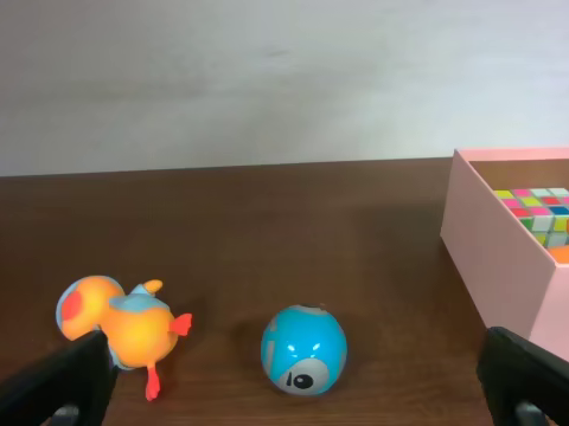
Given a maximum fingertip travel of 100 millimeters, is the ball out of reach of the gripper? Answer yes or no.
Answer: yes
Which is farther from the robot gripper's fingertips: the cube @ column 542, row 206, or the orange toy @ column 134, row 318?
Answer: the cube
